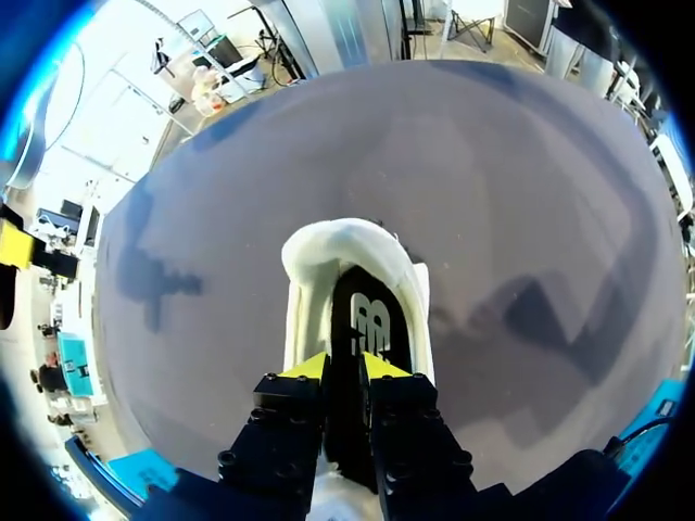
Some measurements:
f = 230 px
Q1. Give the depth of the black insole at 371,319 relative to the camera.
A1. The black insole at 371,319 sits about 13.6 centimeters away.

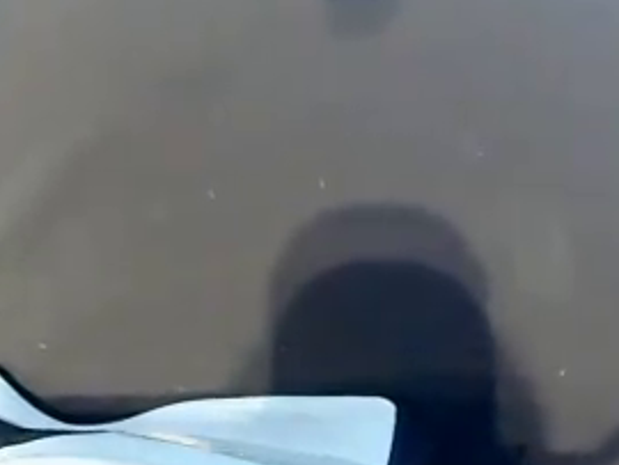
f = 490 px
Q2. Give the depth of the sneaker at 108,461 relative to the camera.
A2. The sneaker at 108,461 sits about 6.6 centimeters away.

